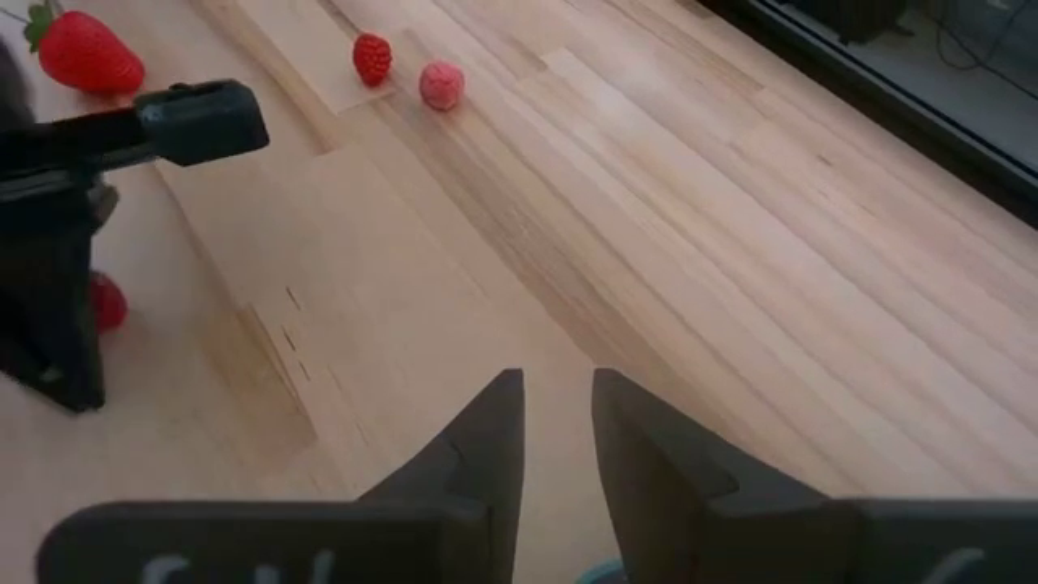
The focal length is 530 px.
- need width of the red fruit @ 373,54
In m, please.
- 0.02m
- Tell me the distance from the viewpoint to the red fruit @ 373,54. In m, please.
- 0.30m
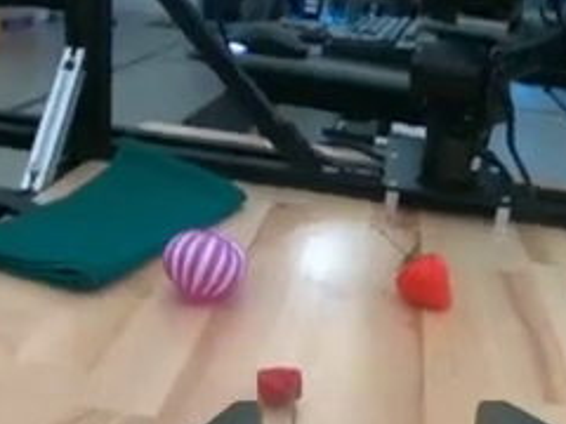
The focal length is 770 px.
- need width of the purple-and-pink striped ball
In m, please.
- 0.05m
- Tell me the distance from the viewpoint to the purple-and-pink striped ball. In m, please.
- 0.50m
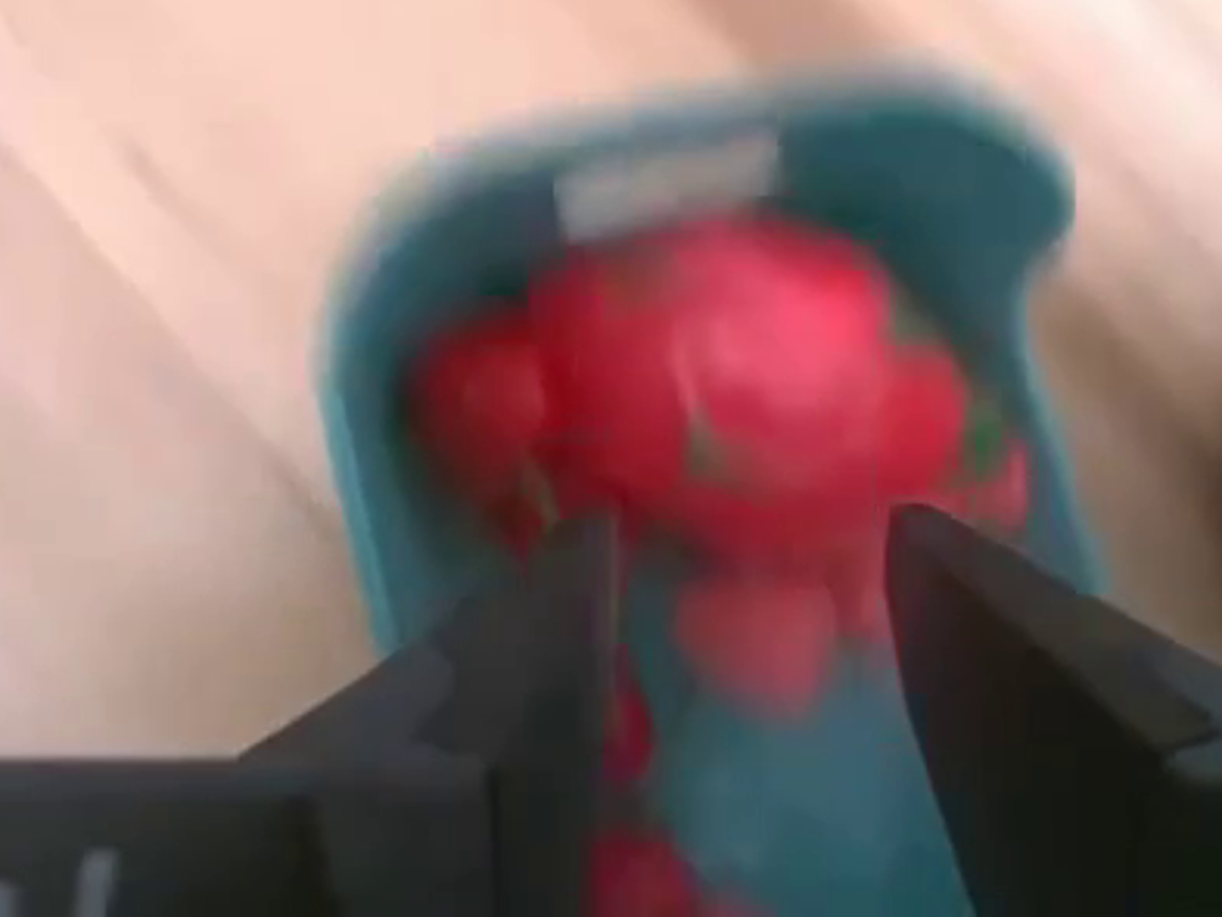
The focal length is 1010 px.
- Tell me the distance from the viewpoint to the teal tub. In m, please.
- 0.14m
